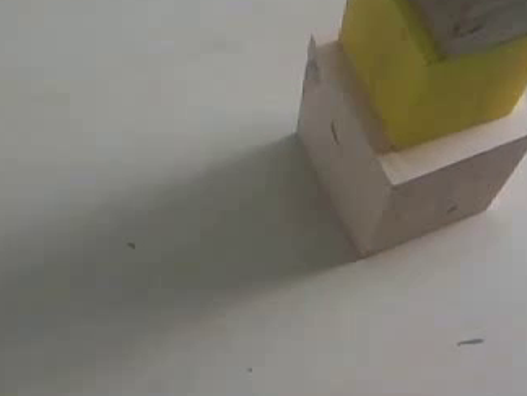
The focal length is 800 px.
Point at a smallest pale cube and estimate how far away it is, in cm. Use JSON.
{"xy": [391, 194], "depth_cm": 34.5}
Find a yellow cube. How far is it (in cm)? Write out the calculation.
Position in the image: (426, 95)
Edge pixels: (342, 29), (517, 100)
Span in pixels = sqrt((517 - 342)^2 + (100 - 29)^2) = 189 px
Physical span ≈ 8.0 cm
Depth = focal length * physical span / span in pixels = 800 * 8.0 / 189 = 33.9 cm
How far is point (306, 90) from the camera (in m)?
0.388
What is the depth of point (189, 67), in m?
0.431
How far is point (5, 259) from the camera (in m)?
0.377
